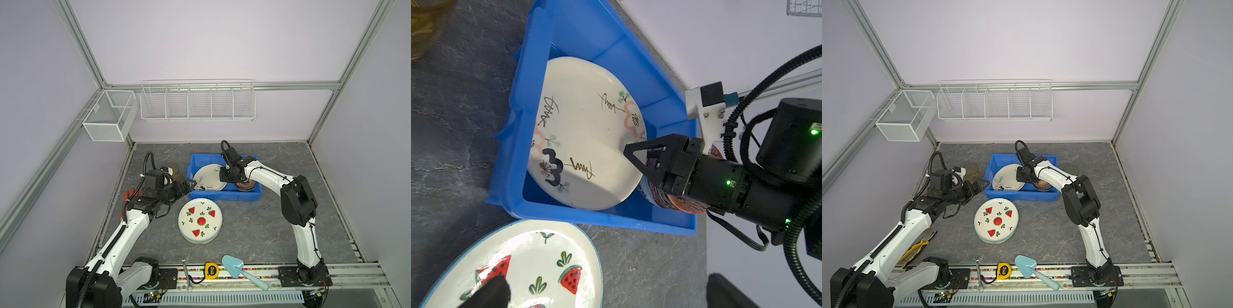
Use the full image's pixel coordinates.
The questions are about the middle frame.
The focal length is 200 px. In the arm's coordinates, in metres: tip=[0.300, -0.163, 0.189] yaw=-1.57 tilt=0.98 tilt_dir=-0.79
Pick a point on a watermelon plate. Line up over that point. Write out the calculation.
Watermelon plate: at (537, 263)
Going straight down, the gripper lands at: (492, 248)
Offset right in the picture ≈ 0.051 m
Offset up in the picture ≈ -0.023 m
Picture right, in the arm's axes = (cos(yaw), sin(yaw)) = (cos(-1.57), sin(-1.57)) = (0.001, -1.000)
Picture up, in the arm's axes = (-sin(yaw), cos(yaw)) = (1.000, 0.001)
Move = offset right * picture right + offset up * picture up = 0.051 * (0.001, -1.000) + (-0.023) * (1.000, 0.001) = (-0.023, -0.051) m
Goal = tip + move = (0.300, -0.163) + (-0.023, -0.051) = (0.277, -0.214) m
Length of the move = sqrt((-0.023)^2 + (-0.051)^2) = 0.056 m
Lined up before the move (within 0.02 m)? 0.056 >= 0.02, so no
